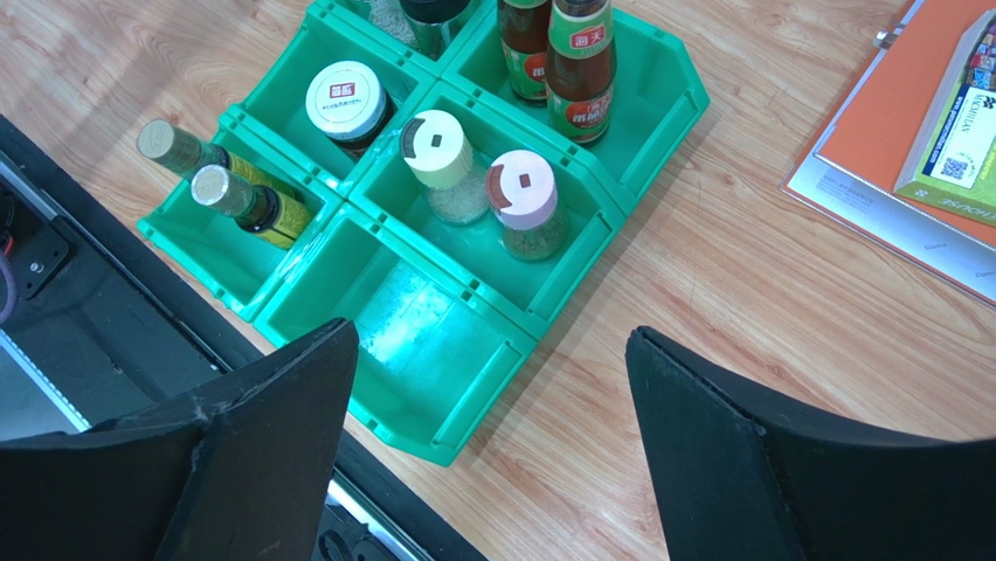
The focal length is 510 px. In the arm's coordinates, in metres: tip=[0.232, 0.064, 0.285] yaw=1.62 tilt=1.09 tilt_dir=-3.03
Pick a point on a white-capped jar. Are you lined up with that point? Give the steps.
White-capped jar: at (437, 151)
Going straight down, the gripper lands at: (534, 366)
Gap right in the image ≈ -0.059 m
Gap up in the image ≈ 0.144 m
Image right, in the arm's axes = (cos(yaw), sin(yaw)) = (cos(1.62), sin(1.62)) = (-0.049, 0.999)
Image up, in the arm's axes = (-sin(yaw), cos(yaw)) = (-0.999, -0.049)
Move = gap right × image right + gap up × image up = -0.059 × (-0.049, 0.999) + 0.144 × (-0.999, -0.049) = (-0.141, -0.066) m
Target = tip + move = (0.232, 0.064) + (-0.141, -0.066) = (0.091, -0.002) m
Distance to move = √((-0.141)² + (-0.066)²) = 0.156 m
Lined up (within 0.02 m)? 0.156 ≥ 0.02, so no
